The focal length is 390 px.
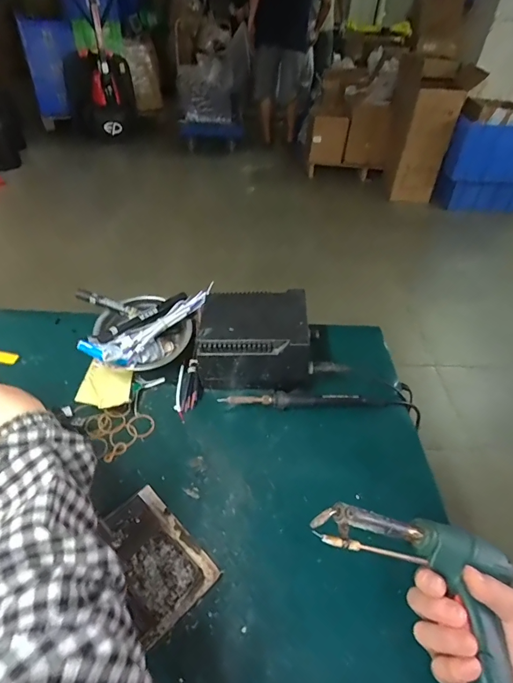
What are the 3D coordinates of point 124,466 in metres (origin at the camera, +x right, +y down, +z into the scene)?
(-0.149, 0.141, 0.444)

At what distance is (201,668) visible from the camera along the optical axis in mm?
322

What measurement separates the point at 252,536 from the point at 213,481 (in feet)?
0.24

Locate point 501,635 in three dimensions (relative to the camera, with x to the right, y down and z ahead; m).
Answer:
(0.182, 0.218, 0.293)

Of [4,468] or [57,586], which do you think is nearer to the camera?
[57,586]

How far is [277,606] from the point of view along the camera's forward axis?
359 millimetres

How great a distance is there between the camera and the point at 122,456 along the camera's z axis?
1.483ft

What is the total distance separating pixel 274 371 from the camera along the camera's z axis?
503 mm

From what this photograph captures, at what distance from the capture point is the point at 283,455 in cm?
46.1

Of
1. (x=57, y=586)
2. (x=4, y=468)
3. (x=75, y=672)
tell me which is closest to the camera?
(x=75, y=672)

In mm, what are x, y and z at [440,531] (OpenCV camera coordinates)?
(149, 154, 320)

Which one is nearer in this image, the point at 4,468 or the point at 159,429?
the point at 4,468

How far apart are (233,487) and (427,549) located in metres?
0.20

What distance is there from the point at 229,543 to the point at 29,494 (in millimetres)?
205

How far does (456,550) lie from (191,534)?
23.9cm

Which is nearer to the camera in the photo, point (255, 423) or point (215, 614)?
point (215, 614)

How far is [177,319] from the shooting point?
21.18 inches

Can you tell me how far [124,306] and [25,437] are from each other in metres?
0.28

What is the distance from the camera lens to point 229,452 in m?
0.47

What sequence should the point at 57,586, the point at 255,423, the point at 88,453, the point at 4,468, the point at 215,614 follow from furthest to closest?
the point at 255,423
the point at 215,614
the point at 88,453
the point at 4,468
the point at 57,586

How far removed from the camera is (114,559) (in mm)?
248

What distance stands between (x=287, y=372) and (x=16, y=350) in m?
0.38

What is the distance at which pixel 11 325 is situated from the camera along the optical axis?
0.59m
